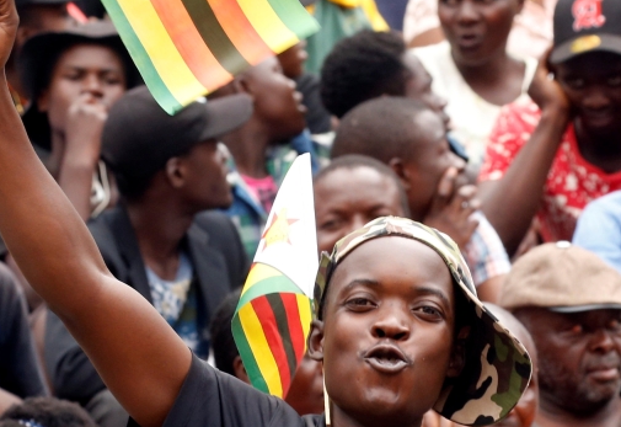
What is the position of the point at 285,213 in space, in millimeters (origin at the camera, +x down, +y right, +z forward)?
(0, -56, 8586)

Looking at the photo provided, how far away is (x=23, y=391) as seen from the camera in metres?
13.7

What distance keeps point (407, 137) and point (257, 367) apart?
6.05 metres

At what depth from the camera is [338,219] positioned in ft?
43.4

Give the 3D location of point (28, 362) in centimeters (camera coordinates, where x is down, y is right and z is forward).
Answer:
(55, -103, 1375)

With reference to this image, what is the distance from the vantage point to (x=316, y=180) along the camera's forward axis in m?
13.7

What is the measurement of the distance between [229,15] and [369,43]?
9137 millimetres

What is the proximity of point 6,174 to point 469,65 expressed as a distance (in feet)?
36.2

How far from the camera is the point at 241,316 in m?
8.50

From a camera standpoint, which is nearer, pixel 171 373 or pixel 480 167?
pixel 171 373

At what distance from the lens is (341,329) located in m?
6.63

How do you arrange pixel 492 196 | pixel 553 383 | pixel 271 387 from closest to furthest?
pixel 271 387
pixel 553 383
pixel 492 196

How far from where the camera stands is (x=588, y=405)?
12.7 meters

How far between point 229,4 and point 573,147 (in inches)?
347

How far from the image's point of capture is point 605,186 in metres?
15.9

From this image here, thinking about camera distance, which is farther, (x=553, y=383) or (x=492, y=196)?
(x=492, y=196)

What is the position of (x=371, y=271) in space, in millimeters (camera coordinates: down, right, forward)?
(103, 110, 6701)

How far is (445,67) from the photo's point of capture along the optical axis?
56.7ft

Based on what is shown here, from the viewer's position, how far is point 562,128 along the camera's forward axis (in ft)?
50.8

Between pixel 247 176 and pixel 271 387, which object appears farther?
pixel 247 176

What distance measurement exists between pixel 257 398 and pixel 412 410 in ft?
0.89

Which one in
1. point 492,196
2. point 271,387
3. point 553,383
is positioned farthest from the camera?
point 492,196

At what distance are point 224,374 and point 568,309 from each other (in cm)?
633
